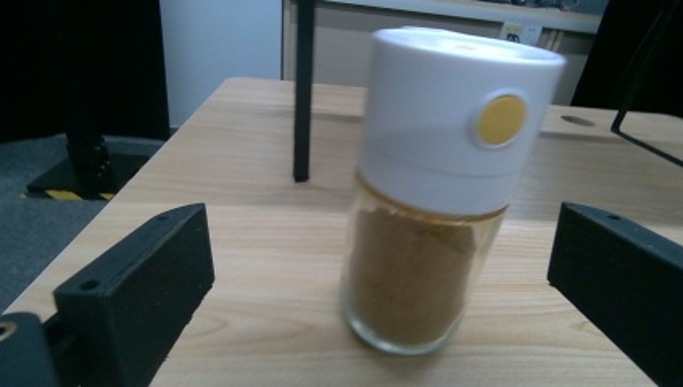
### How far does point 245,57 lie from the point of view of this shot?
Relative to the camera, point 245,57 sits at a depth of 145.3 cm.

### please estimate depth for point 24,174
Point 24,174 has a depth from the camera of 131.7 cm.

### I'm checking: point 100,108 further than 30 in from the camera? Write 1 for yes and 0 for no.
1

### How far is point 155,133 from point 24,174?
The segment joining point 155,133 and point 24,174 has a length of 50.0 cm.

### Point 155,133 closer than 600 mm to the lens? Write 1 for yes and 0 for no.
0

